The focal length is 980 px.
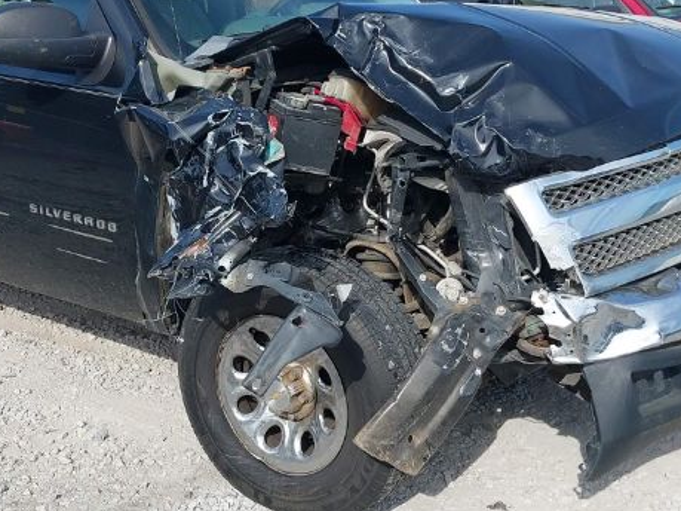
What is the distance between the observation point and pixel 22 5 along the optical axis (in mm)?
3285

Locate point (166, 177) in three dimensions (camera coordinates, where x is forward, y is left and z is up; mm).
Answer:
(3190, 572, 257)

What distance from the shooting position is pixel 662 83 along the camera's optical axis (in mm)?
3056

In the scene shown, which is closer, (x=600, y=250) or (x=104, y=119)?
(x=600, y=250)

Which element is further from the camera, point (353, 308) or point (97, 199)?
point (97, 199)

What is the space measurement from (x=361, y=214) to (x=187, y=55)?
33.0 inches

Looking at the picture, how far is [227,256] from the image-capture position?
299cm

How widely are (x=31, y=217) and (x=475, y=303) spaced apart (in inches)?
73.2

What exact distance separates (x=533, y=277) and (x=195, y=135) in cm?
111

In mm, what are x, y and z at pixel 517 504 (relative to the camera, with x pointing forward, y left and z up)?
(3418, -594, -842)

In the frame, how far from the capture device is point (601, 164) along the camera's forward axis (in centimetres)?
277

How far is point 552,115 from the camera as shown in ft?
9.06

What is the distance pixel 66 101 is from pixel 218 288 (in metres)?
0.95

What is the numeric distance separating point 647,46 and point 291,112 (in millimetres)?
1162

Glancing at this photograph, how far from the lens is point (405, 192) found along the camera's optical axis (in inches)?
120

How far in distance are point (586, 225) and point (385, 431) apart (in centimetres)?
80

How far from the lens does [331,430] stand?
3134mm

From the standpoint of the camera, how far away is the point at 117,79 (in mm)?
3373

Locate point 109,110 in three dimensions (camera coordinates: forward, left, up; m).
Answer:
(3.37, 0.81, 0.51)

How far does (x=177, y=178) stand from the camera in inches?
123

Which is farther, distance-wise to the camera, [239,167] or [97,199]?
[97,199]
